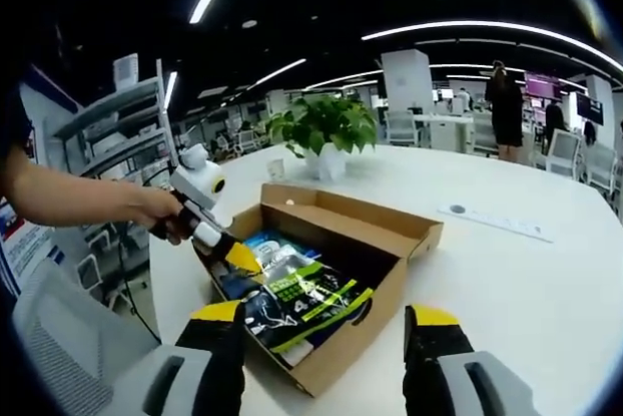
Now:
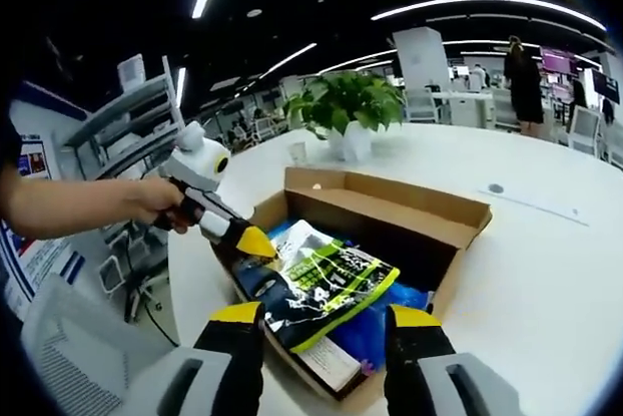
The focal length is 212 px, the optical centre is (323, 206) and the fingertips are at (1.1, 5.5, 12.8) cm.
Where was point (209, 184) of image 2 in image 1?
[207, 202]
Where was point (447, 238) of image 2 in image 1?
[392, 249]
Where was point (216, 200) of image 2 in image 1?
[210, 217]
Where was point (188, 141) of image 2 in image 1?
[192, 161]
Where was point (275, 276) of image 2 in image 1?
[259, 287]
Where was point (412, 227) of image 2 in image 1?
[366, 240]
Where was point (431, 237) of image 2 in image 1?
[379, 248]
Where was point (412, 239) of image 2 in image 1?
[363, 249]
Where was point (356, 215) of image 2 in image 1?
[322, 229]
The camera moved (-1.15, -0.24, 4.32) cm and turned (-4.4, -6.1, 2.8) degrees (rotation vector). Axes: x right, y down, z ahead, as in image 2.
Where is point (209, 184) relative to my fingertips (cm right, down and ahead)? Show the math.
Match in image 1: (207, 202)
Lens distortion: too large to triangulate
Depth by eye ≈ 24.8 cm
Right of the camera ≈ -14.8 cm
Down from the camera ≈ -2.8 cm
From the fingertips = (right, down, depth) − fingertips = (-14.8, -2.8, 24.8) − (1.1, 5.5, 12.8) = (-15.9, -8.3, 12.0) cm
If I closed now, would that point be between the fingertips? no
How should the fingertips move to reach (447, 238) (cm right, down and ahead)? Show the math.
Match in image 1: (392, 249)
Lens distortion: too large to triangulate
Depth by eye ≈ 16.6 cm
Right of the camera ≈ 11.1 cm
Down from the camera ≈ 2.8 cm
From the fingertips = (right, down, depth) − fingertips = (11.1, 2.8, 16.6) − (1.1, 5.5, 12.8) = (10.0, -2.7, 3.8) cm
If I closed now, would that point be between the fingertips? no
